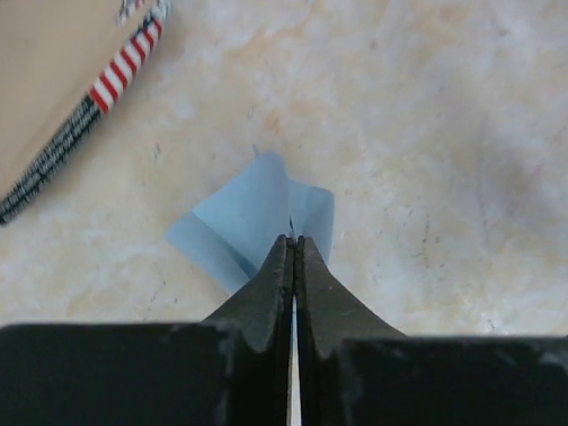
What's the camera depth reading for the surface at (265,151)?
A. 16 cm B. 27 cm
-> B
What's the camera depth reading for the surface at (62,95)?
A. 53 cm B. 108 cm C. 26 cm D. 220 cm
-> C
What's the camera depth reading for the surface at (159,192)?
A. 26 cm B. 13 cm C. 54 cm D. 112 cm
-> A
What's the camera depth reading for the surface at (376,194)?
A. 51 cm B. 189 cm C. 27 cm D. 99 cm
-> C
What's the camera depth reading for the surface at (330,16)?
A. 27 cm B. 14 cm
-> A
What's the camera depth reading for the surface at (383,82)?
A. 191 cm B. 52 cm C. 27 cm D. 100 cm
-> C
